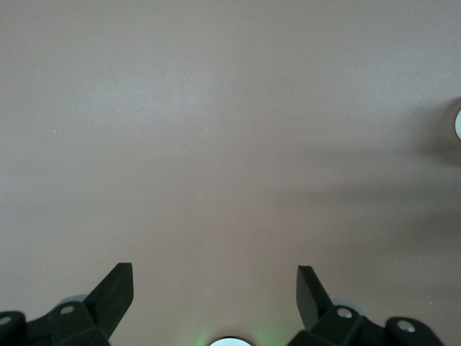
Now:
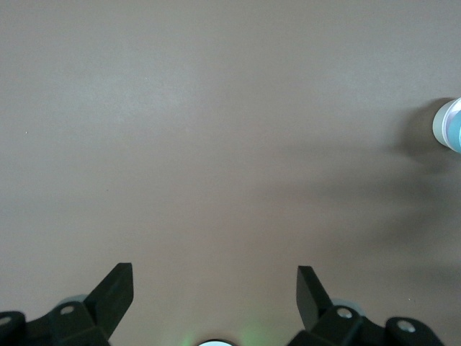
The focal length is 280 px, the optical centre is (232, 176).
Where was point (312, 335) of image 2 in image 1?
on the gripper
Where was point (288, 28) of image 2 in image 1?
[306, 28]
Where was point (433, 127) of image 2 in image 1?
[456, 127]
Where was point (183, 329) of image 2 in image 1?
[199, 325]
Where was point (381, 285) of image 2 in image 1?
[400, 287]
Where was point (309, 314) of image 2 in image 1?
on the gripper
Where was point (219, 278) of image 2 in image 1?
[235, 275]
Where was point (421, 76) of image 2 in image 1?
[443, 74]
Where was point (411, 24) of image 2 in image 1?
[433, 22]
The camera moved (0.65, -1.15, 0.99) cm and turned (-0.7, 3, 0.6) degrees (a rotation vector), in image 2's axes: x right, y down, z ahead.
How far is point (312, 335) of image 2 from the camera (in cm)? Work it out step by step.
In image 1: it moves with the camera, so can't triangulate
Depth by eye ≈ 8.7 cm
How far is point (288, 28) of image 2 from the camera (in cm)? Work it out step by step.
In image 1: (306, 28)
Lens distortion: small
With the camera's turn undone = (306, 28) rotated by (0.7, -3, -0.6) degrees = (289, 25)
Parallax in y = 25 - 28 = -3 px, too small to triangulate
Depth by eye ≈ 55.4 cm
